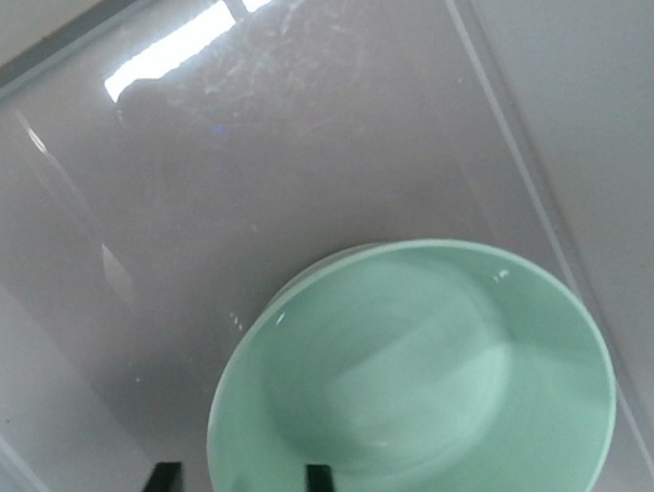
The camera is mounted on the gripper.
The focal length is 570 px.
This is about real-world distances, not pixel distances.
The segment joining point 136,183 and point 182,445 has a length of 96 millimetres.
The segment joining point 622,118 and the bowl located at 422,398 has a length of 117 millimetres.
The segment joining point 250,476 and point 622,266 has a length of 151 millimetres.
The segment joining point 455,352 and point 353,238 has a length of 58 millimetres.
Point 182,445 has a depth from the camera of 202 millimetres.
